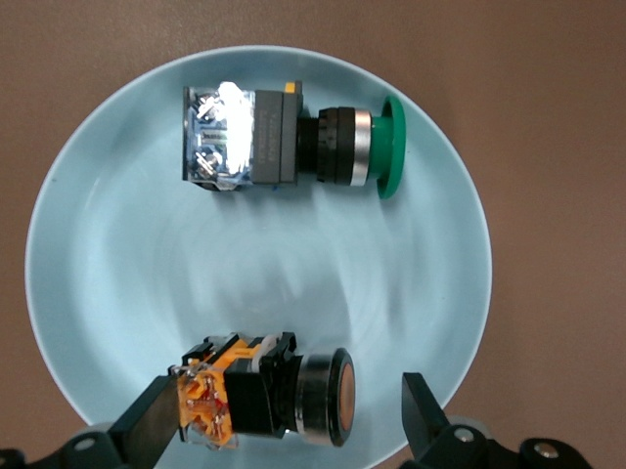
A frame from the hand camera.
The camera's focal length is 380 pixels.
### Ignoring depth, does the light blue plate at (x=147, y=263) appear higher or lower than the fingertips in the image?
higher

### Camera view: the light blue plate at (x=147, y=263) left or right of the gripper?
left

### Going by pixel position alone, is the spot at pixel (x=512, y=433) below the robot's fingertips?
yes

